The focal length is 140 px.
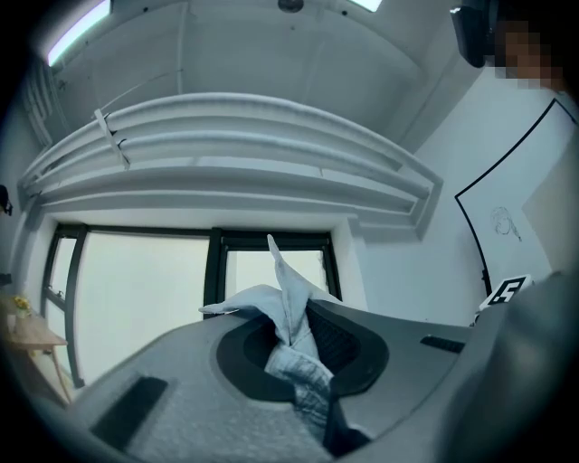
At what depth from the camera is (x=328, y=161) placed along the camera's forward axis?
2.448 feet

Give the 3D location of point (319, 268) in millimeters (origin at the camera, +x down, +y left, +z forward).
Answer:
(294, -212, 1079)

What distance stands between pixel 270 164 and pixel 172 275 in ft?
3.374

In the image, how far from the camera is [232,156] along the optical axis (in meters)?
0.661

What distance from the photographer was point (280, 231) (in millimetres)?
1060

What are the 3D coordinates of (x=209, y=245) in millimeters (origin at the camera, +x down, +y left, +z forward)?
(93, 579, 853)

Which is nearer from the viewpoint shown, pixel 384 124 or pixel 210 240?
pixel 210 240

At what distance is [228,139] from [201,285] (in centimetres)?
90.7

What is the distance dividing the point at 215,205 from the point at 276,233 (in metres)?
0.480

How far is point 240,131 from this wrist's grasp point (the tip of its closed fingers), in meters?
0.785

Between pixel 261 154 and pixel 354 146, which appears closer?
pixel 261 154

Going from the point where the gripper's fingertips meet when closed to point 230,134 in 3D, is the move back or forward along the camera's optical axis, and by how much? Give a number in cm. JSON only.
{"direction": "forward", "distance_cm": 44.9}

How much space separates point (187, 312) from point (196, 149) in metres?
0.993

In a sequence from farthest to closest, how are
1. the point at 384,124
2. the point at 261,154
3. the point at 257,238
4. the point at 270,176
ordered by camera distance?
the point at 384,124
the point at 257,238
the point at 270,176
the point at 261,154

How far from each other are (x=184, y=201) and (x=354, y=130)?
3.404ft

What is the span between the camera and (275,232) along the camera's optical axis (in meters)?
1.049

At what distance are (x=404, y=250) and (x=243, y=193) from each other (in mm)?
1404

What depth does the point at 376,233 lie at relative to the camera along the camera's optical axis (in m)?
1.012

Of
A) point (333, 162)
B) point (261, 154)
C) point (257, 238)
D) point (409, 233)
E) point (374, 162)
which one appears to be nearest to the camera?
point (261, 154)

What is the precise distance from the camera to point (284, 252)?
104.3cm

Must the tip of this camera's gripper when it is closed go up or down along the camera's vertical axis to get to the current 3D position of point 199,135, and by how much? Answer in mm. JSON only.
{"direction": "up", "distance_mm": 536}

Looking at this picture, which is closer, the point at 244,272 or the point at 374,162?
the point at 244,272

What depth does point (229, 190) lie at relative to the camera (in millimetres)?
819

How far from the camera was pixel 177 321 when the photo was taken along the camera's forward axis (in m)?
0.646

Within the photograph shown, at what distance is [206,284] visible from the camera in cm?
74.4

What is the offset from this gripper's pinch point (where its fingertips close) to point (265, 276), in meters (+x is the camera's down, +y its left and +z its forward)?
(0.264, 0.209, 0.831)

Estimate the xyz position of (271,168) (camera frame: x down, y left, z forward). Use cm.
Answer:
(-39.8, 13.7, 80.8)
